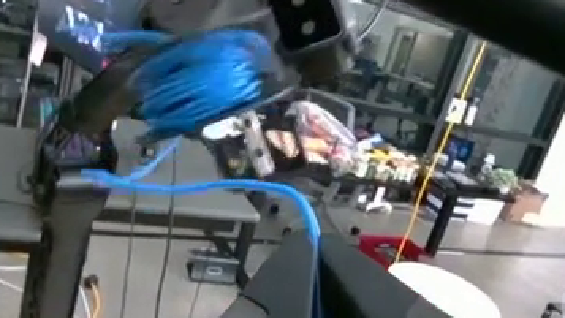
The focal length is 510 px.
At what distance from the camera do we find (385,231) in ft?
12.73

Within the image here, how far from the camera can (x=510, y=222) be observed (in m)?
5.18

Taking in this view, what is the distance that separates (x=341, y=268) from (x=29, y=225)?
0.99 metres

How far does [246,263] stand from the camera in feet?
9.99

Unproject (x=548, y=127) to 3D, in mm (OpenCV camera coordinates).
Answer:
(2843, -338, 5537)

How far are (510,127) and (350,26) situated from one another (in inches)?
222.91

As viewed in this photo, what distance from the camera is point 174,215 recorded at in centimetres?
103.3

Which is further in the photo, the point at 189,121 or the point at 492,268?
the point at 492,268

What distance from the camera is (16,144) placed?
1282 millimetres

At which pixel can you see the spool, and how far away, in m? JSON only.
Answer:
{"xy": [203, 78], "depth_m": 0.192}

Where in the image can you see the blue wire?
[314,233]

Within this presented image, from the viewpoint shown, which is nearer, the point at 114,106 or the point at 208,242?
the point at 114,106

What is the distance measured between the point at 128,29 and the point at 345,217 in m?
3.14

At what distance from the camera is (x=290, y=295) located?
0.07m

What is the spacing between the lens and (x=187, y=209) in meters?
1.05

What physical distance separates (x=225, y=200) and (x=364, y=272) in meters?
1.07

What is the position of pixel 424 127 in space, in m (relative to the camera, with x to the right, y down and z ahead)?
(1.327, -0.294, 4.821)

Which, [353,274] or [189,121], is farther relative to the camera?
[189,121]

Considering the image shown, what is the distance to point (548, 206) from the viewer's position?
541.8cm
